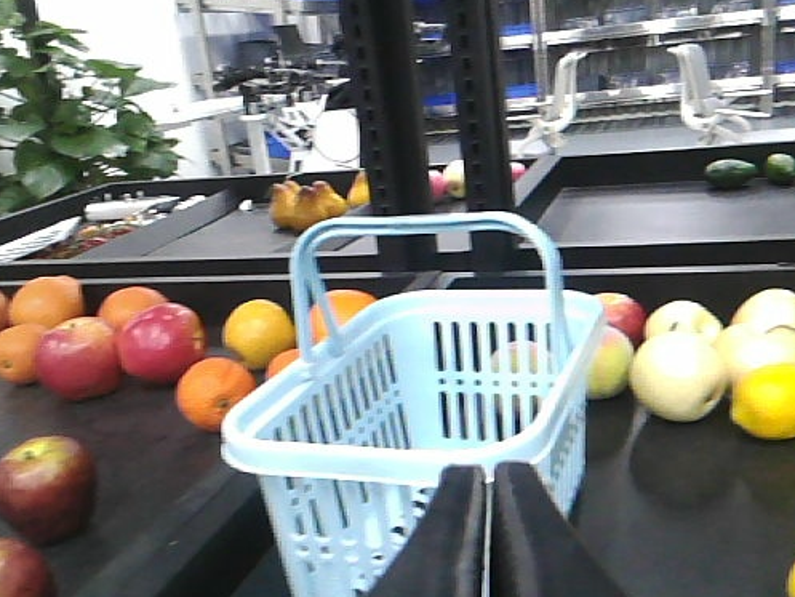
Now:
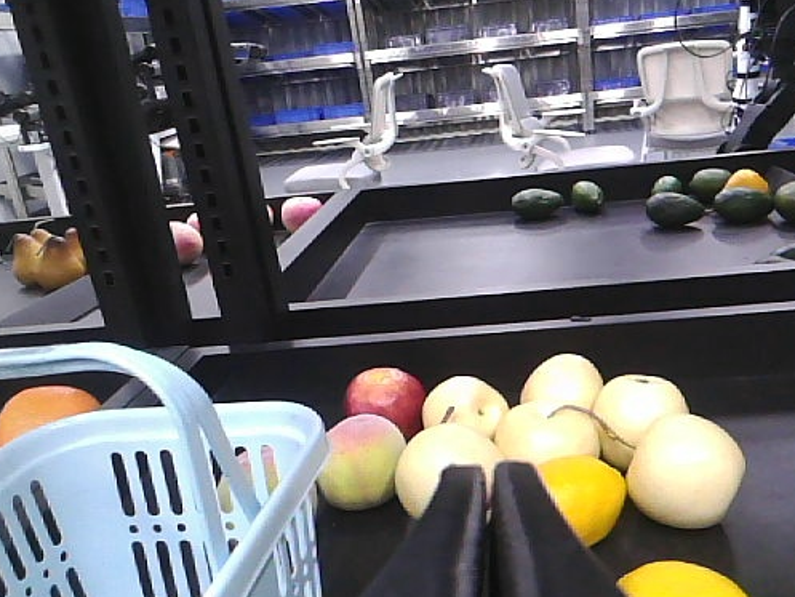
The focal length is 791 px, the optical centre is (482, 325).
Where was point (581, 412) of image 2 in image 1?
[794, 330]
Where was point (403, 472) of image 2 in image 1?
[638, 367]
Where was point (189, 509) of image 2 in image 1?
[485, 369]
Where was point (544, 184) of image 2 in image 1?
[738, 155]
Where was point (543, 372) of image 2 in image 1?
[754, 301]
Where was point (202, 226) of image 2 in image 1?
[465, 170]
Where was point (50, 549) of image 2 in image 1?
[390, 386]
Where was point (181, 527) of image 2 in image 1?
[477, 382]
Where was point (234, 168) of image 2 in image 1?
[493, 123]
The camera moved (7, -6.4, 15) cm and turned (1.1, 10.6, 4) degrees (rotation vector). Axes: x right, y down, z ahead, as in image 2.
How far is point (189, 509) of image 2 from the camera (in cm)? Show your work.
Match in image 1: (485, 369)
Lens distortion: small
With the camera's turn undone = (485, 369) rotated by (-1.1, -10.6, -4) degrees = (341, 390)
Shift in x = 341 − 189 = 152 px
Pixels from centre = 341 − 482 = -141 px
Depth = (focal length × move right − pixels from centre × move ahead) ÷ shift = (791 × 7 − (-141) × 15) ÷ 152 = (5537 − (-2115)) ÷ 152 = 7652 ÷ 152 = 50.3 cm
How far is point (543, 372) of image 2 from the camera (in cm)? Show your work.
Match in image 1: (754, 301)
Lens distortion: small
With the camera's turn undone = (754, 301) rotated by (-1.1, -10.6, -4) degrees = (597, 304)
Shift in y = 304 − 372 = -68 px
Pixels from centre = 304 − 325 = -21 px
Depth = (focal length × move down − pixels from centre × move ahead) ÷ shift = (791 × (-6.4) − (-21) × 15) ÷ (-68) = (-5062.4 − (-315)) ÷ (-68) = -4747.4 ÷ (-68) = 69.8 cm
